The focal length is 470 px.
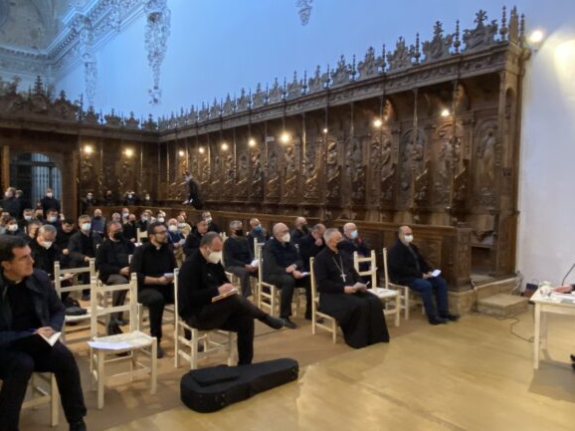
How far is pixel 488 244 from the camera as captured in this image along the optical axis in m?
7.87

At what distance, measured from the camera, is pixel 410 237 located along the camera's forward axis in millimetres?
6124

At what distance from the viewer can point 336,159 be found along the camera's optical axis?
10.5 meters

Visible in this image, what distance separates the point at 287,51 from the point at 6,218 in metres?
8.04

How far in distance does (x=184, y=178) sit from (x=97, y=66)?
12167 mm

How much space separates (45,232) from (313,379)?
3.24 m

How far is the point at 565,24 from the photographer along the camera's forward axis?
725 centimetres

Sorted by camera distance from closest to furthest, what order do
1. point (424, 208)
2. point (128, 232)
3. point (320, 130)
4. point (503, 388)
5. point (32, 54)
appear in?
1. point (503, 388)
2. point (128, 232)
3. point (424, 208)
4. point (320, 130)
5. point (32, 54)

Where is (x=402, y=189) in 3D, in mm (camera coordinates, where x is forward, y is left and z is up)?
(9313, -2196, 497)

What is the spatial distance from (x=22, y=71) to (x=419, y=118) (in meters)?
27.5

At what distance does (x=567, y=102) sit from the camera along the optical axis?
7166 millimetres

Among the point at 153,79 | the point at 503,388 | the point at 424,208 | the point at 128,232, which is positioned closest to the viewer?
the point at 503,388

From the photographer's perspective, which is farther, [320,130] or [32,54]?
[32,54]

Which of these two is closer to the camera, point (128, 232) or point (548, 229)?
point (128, 232)

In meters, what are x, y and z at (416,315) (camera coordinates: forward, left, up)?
(6.22, -1.64, -1.29)

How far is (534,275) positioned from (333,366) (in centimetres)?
475

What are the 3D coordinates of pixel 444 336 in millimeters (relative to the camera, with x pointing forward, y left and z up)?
(5275, -1693, -1328)

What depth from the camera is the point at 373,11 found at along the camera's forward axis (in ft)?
33.7

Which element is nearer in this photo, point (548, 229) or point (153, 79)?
point (548, 229)

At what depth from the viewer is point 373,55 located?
9.66 meters

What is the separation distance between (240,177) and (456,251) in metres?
7.72

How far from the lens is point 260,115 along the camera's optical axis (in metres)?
12.2

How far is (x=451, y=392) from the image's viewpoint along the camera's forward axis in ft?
12.3
